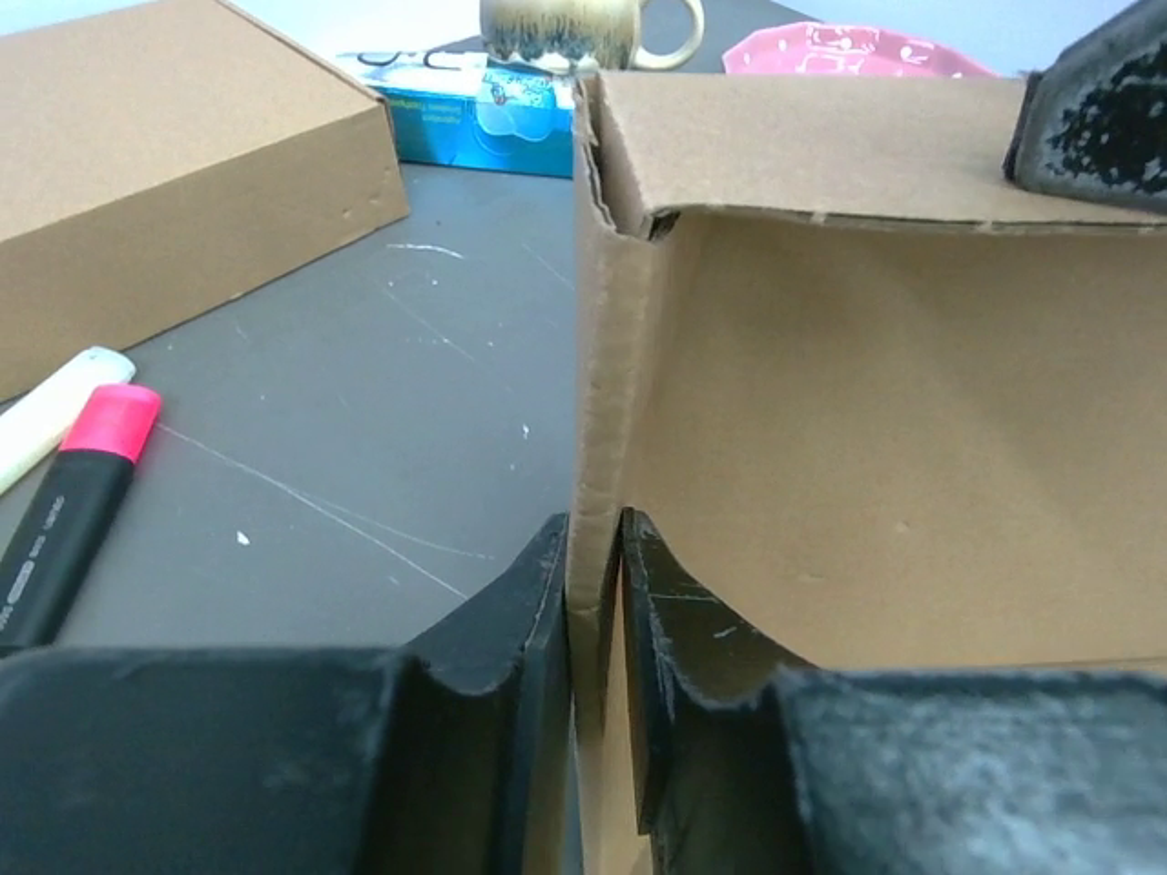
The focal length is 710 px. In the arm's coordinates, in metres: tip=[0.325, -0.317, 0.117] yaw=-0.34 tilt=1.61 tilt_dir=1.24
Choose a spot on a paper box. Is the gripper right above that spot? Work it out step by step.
Paper box: pixel (872, 365)
Going straight down, the gripper lands at: (597, 530)
Gap right in the image ~ 0.052 m
Gap up in the image ~ 0.017 m
Image right, in the arm's axes = (cos(yaw), sin(yaw)) = (cos(-0.34), sin(-0.34)) = (0.943, -0.333)
Image up, in the arm's axes = (-sin(yaw), cos(yaw)) = (0.333, 0.943)
Move = gap right * image right + gap up * image up = 0.052 * (0.943, -0.333) + 0.017 * (0.333, 0.943) = (0.055, -0.001) m
Goal = tip + move = (0.325, -0.317) + (0.055, -0.001) = (0.380, -0.318) m
Distance to move = sqrt(0.055**2 + (-0.001)**2) = 0.055 m
Lined up (within 0.02 m)? 0.055 >= 0.02, so no
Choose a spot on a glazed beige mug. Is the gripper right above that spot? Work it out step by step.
Glazed beige mug: pixel (560, 37)
Going straight down, the gripper lands at: (597, 530)
Gap right in the image ~ -0.024 m
Gap up in the image ~ 0.362 m
Image right, in the arm's axes = (cos(yaw), sin(yaw)) = (cos(-0.34), sin(-0.34)) = (0.943, -0.333)
Image up, in the arm's axes = (-sin(yaw), cos(yaw)) = (0.333, 0.943)
Move = gap right * image right + gap up * image up = -0.024 * (0.943, -0.333) + 0.362 * (0.333, 0.943) = (0.098, 0.349) m
Goal = tip + move = (0.325, -0.317) + (0.098, 0.349) = (0.423, 0.032) m
Distance to move = sqrt(0.098**2 + 0.349**2) = 0.362 m
Lined up (within 0.02 m)? 0.362 >= 0.02, so no
